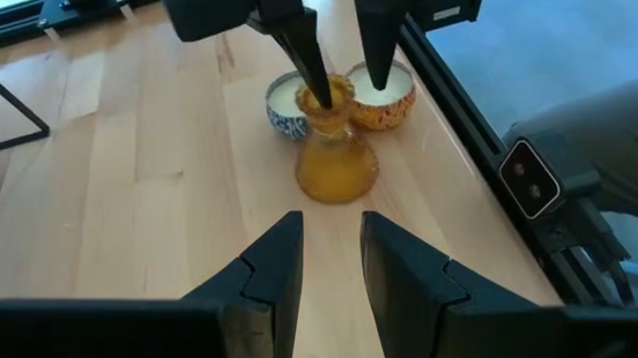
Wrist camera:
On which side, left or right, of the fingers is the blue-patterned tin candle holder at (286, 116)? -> From what I can see, left.
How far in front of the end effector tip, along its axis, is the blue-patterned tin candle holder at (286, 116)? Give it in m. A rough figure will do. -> 0.21m in the pointing direction.
